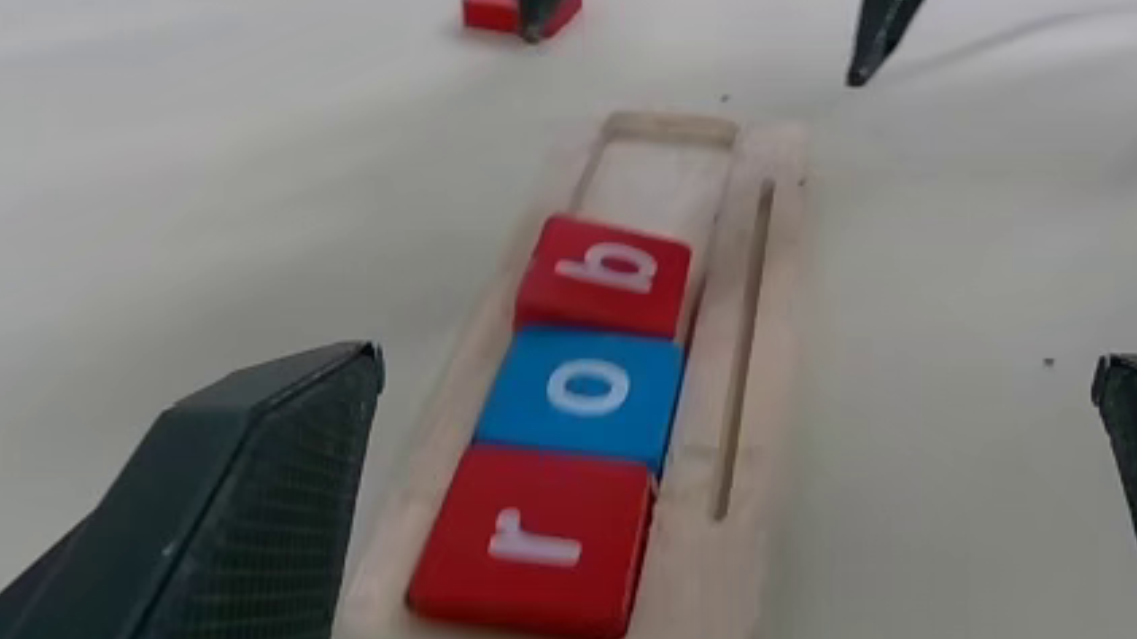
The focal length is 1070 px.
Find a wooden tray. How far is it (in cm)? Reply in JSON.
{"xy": [712, 181], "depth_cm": 26.6}
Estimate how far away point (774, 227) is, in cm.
24.6
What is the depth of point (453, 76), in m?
0.315
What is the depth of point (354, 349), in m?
0.096
